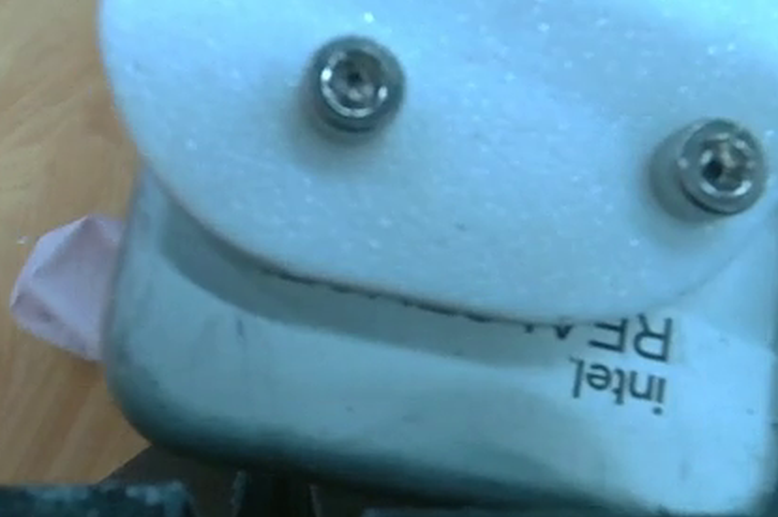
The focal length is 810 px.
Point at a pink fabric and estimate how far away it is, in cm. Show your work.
Pixel: (64, 281)
Edge pixels: (52, 344), (73, 222)
Size in pixels = √((73 − 52)² + (344 − 222)²) = 124 px
Physical size ≈ 3.0 cm
Depth = focal length × physical size ÷ size in pixels = 810 × 3.0 ÷ 124 = 19.6 cm
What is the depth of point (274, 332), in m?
0.079
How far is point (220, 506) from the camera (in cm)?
7.1
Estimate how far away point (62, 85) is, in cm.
25.2
